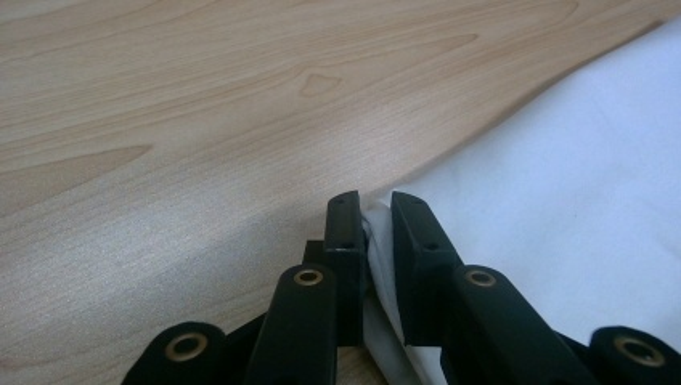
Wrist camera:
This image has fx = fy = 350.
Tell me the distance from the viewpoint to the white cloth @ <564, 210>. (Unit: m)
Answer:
roughly 0.140 m
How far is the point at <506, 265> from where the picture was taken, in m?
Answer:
roughly 0.112 m
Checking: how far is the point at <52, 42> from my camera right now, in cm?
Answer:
roughly 13.6 cm
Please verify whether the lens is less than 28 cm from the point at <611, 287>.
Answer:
yes
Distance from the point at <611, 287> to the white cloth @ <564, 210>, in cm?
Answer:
roughly 3.2 cm
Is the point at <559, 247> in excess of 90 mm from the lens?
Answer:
yes
